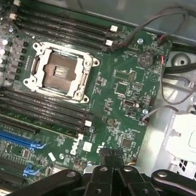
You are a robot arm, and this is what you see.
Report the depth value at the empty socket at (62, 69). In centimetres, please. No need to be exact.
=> Approx. 30 centimetres.
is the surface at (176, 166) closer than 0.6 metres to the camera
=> Yes.
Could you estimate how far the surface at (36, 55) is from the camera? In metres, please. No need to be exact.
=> Approx. 0.29 metres.
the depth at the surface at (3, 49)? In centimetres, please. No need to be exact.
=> Approx. 30 centimetres.
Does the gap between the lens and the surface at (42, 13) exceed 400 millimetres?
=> No.
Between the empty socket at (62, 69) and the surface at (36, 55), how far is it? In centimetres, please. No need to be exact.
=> Approx. 4 centimetres.
